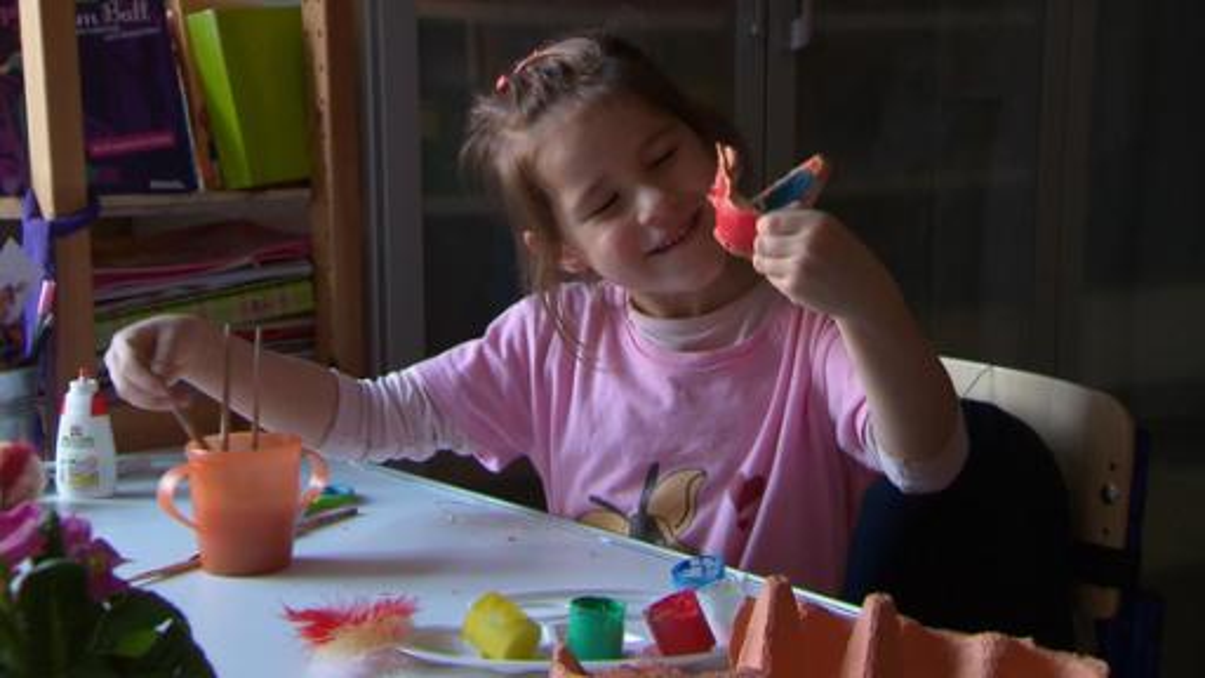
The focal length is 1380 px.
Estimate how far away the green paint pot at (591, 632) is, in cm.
79.7
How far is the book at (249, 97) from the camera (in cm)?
165.7
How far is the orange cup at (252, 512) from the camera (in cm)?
97.5
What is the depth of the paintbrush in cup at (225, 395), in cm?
107.6
